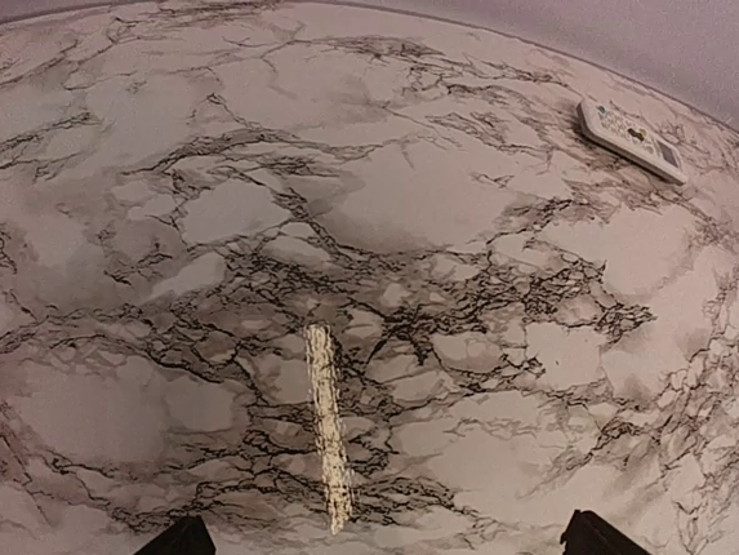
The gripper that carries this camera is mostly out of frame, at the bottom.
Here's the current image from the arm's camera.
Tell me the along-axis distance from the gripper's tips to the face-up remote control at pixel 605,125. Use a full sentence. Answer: Along where the gripper points, the separation between its tips and the face-up remote control at pixel 605,125 is 29.8 centimetres.
